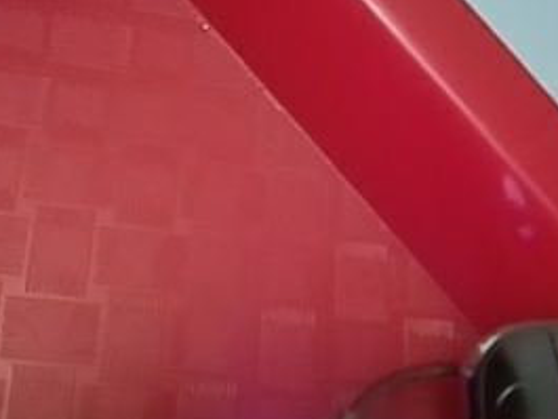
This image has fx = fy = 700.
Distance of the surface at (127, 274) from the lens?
about 73 millimeters
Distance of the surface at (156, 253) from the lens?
about 75 millimeters
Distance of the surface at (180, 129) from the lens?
about 80 millimeters
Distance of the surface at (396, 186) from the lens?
about 80 millimeters
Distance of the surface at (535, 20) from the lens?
about 104 millimeters
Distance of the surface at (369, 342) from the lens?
about 78 millimeters
